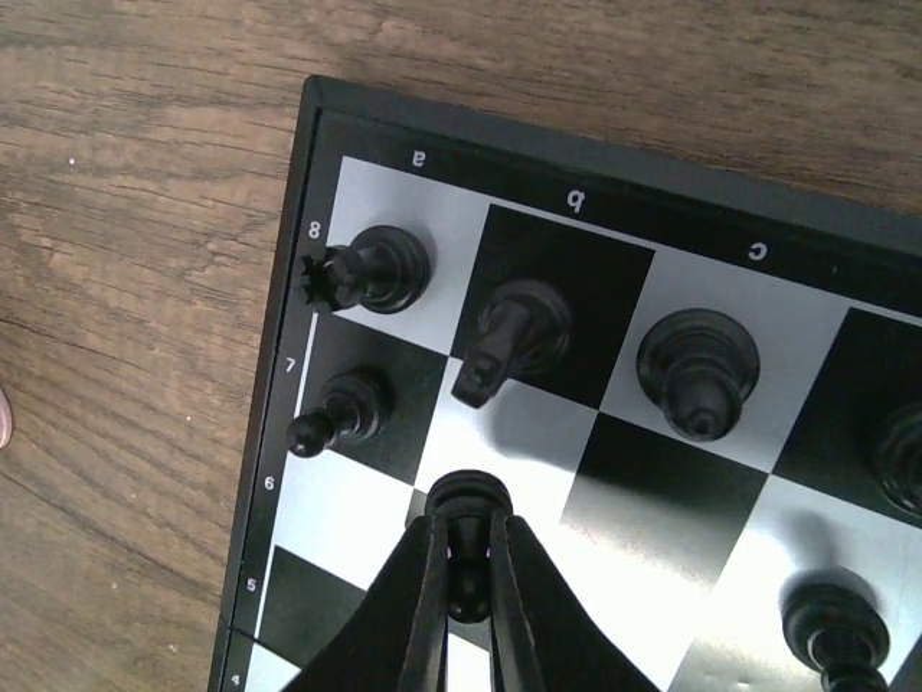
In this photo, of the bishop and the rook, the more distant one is the rook.
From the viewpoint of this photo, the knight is 3 inches away.
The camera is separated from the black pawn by 4 inches.
